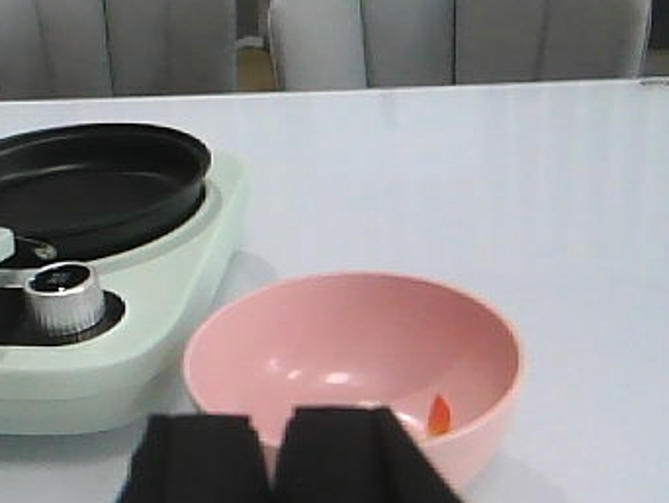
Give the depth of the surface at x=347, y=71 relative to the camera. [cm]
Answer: 130.6
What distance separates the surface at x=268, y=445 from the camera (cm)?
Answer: 37.2
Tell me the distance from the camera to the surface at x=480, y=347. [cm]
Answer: 40.9
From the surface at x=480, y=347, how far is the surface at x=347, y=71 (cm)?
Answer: 94.2
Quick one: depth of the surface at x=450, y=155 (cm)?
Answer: 73.5
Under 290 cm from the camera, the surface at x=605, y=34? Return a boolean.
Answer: true
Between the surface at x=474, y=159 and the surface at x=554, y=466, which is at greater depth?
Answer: surface at x=474, y=159
